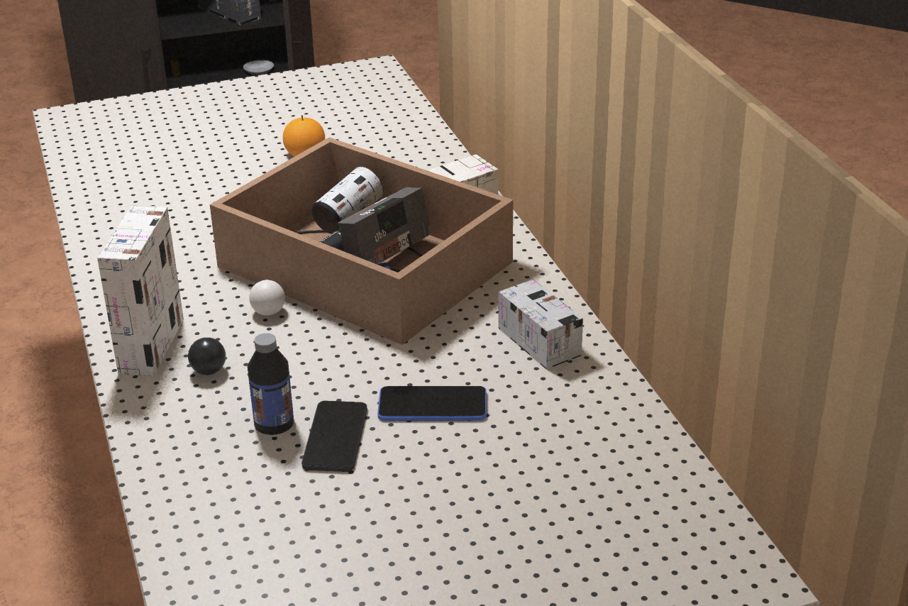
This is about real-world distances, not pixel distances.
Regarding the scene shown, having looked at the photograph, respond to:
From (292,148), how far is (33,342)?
3.511ft

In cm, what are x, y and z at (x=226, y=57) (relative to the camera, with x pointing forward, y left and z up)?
(435.4, 69.1, 74.7)

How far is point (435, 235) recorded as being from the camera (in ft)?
8.154

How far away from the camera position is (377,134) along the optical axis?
283.1 centimetres

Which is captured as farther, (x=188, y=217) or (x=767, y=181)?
(x=188, y=217)

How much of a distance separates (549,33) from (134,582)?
129.3cm

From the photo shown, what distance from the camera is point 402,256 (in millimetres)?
2435

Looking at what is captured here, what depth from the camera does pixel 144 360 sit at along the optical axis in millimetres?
2147

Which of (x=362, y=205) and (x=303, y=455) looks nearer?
(x=303, y=455)

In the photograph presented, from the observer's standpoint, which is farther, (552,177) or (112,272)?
(552,177)

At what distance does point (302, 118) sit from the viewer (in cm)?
271.6

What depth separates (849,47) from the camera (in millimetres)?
4809

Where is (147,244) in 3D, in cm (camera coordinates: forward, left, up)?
(209.5, 44.9, 8.6)

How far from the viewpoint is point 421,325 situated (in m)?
2.248

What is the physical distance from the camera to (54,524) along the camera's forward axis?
288.0 cm

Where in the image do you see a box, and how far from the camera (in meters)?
(540, 323), 2.137 meters

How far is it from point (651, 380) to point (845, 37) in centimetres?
286.8

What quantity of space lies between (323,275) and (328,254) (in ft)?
0.152
